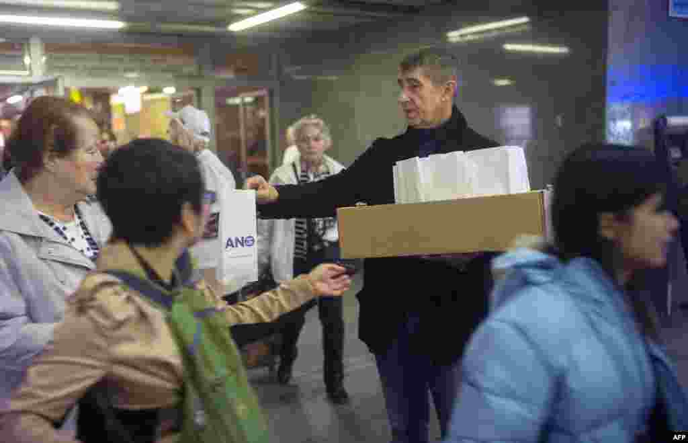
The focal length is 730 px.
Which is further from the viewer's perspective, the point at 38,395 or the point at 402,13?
the point at 402,13

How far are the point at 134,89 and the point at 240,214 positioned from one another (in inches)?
322

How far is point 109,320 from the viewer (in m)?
1.52

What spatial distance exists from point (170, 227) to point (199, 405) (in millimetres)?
404

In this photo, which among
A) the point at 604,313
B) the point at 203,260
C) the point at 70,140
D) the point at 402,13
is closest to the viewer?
the point at 604,313

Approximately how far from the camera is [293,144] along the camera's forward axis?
851 cm

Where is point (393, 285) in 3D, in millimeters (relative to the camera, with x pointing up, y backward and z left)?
(-250, -2871, -193)

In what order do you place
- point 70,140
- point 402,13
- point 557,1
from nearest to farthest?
point 70,140 < point 557,1 < point 402,13

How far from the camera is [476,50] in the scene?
29.8 ft

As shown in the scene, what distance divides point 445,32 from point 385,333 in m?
7.24

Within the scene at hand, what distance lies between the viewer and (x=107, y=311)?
5.01 feet

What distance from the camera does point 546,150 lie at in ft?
27.3

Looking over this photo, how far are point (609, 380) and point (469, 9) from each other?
828 cm

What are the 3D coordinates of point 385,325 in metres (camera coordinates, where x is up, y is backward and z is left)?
(-0.40, -2.87, -0.16)

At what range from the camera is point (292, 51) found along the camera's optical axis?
11.5 meters

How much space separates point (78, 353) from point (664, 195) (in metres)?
1.27

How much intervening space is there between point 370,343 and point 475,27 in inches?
273

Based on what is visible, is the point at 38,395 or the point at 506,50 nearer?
the point at 38,395

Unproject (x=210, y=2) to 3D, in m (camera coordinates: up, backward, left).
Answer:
(2.60, -8.72, 1.58)

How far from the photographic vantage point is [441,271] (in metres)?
2.80

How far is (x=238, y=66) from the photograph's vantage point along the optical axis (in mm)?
11250

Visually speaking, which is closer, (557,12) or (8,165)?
(8,165)

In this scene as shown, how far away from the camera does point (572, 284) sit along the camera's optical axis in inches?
59.6
